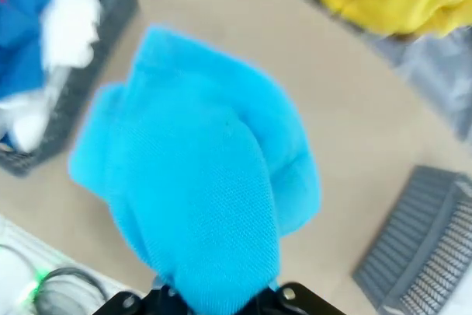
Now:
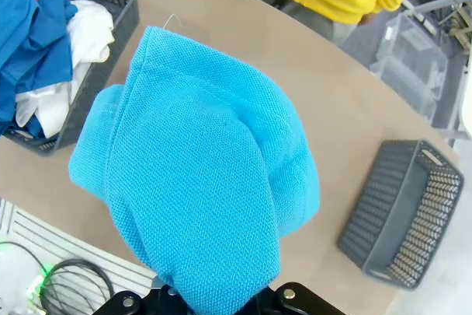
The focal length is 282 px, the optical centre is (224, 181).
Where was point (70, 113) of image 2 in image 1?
[50, 125]
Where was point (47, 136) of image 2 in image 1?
[25, 150]
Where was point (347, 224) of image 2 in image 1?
[366, 256]
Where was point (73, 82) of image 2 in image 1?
[51, 89]
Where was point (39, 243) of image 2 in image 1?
[32, 249]
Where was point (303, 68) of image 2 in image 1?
[334, 76]
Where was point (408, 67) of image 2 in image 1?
[435, 71]
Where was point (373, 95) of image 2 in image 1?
[409, 111]
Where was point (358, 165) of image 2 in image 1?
[385, 191]
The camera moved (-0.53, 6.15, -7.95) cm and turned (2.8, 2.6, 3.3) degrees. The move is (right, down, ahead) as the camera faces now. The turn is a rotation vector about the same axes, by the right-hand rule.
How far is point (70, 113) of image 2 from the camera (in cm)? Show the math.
Same point in image 1: (50, 125)
Lens distortion: too large to triangulate
Estimated depth ≈ 36.7 cm
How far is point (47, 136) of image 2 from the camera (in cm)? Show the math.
Same point in image 1: (25, 150)
Lens distortion: too large to triangulate
Estimated depth ≈ 38.6 cm
